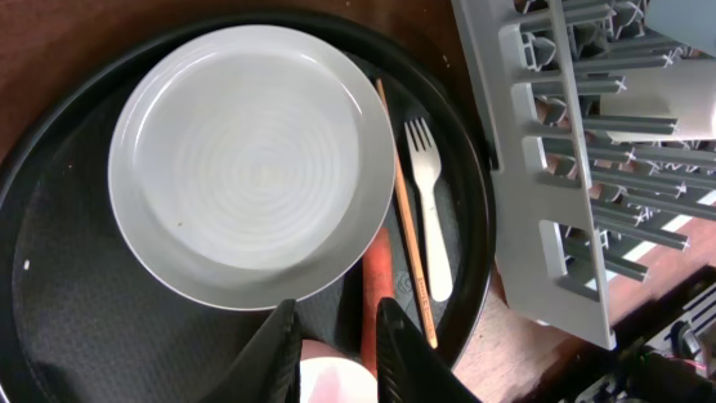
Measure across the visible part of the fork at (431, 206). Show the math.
Physical size: about 16.0 cm
Edge pixels: (418, 118), (446, 299)
Apparent size = sqrt((446 - 418)^2 + (299 - 118)^2) = 183 px
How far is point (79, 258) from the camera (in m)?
0.25
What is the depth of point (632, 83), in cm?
35.4
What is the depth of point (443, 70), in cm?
33.6
